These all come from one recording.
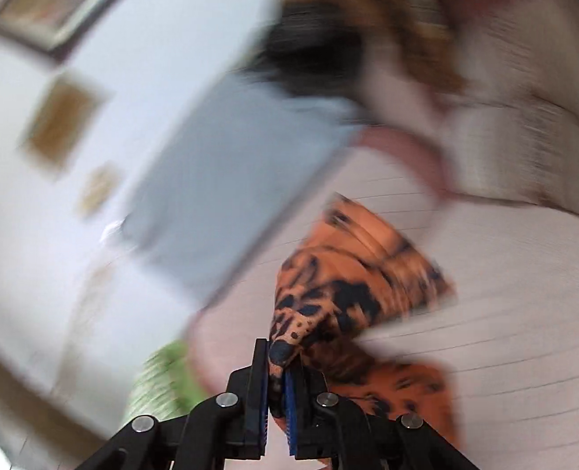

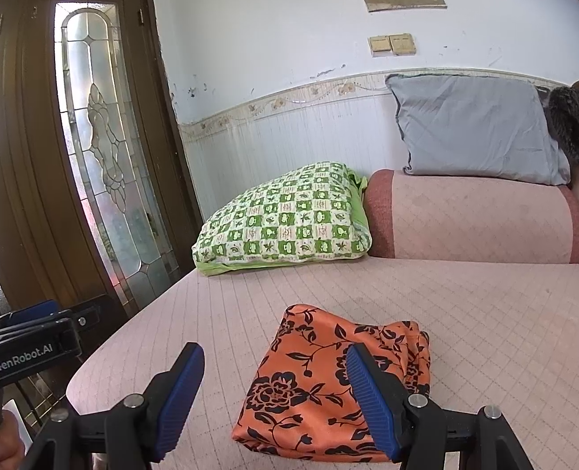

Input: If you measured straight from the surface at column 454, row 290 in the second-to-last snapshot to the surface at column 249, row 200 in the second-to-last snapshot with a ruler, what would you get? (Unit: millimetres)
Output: 497
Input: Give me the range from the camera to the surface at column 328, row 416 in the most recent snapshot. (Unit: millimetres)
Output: 253
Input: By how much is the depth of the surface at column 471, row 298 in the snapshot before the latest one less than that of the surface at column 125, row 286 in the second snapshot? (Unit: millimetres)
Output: 637
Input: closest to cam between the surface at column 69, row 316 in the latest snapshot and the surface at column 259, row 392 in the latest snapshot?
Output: surface at column 69, row 316 in the latest snapshot
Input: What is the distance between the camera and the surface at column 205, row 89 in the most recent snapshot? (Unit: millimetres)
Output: 1202
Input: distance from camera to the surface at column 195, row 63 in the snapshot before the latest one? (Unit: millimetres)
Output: 712
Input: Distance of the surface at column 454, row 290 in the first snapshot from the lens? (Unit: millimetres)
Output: 378
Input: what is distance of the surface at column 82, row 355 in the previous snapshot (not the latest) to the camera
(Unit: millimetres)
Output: 882
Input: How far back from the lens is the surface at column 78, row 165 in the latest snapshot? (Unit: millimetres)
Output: 798
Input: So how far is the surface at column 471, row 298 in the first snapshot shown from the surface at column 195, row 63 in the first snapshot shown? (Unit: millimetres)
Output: 928
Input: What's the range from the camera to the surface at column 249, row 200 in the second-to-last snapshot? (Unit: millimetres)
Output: 672
